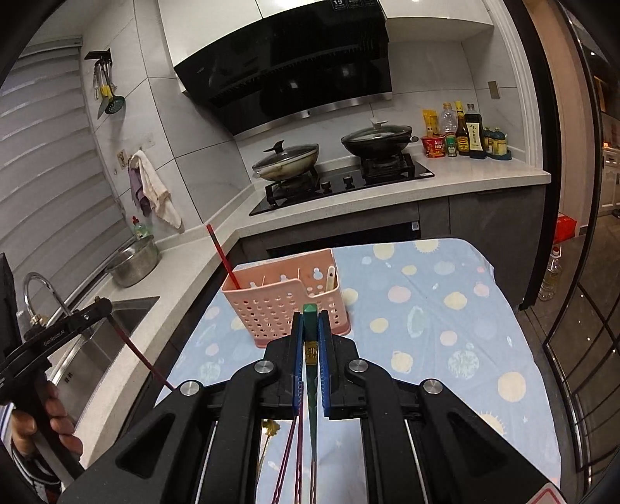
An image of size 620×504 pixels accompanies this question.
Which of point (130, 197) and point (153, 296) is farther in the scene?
point (130, 197)

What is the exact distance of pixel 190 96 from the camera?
0.837 meters

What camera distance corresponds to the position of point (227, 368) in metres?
0.403

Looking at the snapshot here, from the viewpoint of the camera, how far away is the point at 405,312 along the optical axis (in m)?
0.404

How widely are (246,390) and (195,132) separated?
1.153 meters

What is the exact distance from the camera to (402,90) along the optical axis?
3.175ft

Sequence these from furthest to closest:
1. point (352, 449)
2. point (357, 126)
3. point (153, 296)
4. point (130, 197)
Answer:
point (357, 126)
point (130, 197)
point (153, 296)
point (352, 449)

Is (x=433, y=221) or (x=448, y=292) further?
(x=433, y=221)

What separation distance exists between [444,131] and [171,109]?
131.4 centimetres

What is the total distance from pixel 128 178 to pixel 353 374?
1207 mm

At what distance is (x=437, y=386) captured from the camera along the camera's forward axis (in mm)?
60

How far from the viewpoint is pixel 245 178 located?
131.2 cm

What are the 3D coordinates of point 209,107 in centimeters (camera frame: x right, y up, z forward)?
(-50.6, 75.8, 93.1)

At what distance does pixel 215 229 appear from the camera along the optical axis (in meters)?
0.955

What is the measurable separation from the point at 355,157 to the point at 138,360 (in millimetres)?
1279

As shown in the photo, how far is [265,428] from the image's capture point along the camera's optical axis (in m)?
0.279

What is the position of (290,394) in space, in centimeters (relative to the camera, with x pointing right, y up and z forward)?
(-0.7, -4.2, 6.7)

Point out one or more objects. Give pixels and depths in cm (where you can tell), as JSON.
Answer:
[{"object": "pale utensil handle", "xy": [330, 277], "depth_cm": 40.1}, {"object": "green chopstick", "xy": [310, 387]}, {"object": "black hob", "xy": [341, 182], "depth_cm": 96.7}]
